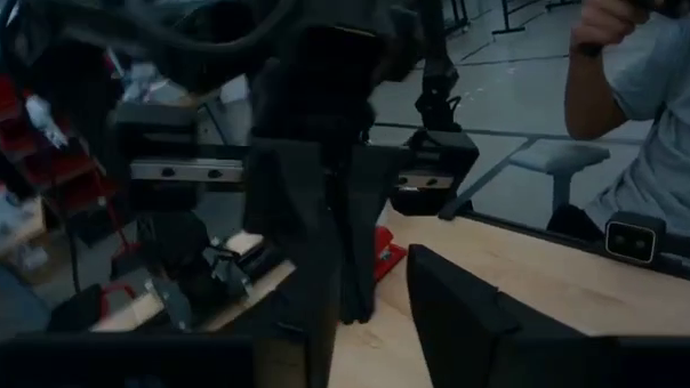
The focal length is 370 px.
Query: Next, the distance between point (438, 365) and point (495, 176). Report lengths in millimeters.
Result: Estimated: 2392 millimeters.
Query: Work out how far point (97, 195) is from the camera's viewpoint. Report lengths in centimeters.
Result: I'd estimate 333.7 centimeters.
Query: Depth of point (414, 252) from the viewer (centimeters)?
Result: Approximately 9.8 centimeters.
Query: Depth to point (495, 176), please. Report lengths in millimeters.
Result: 2288 millimeters.
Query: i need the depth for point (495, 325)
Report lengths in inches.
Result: 2.4 inches, roughly.
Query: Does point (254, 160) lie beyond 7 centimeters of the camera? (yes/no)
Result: yes
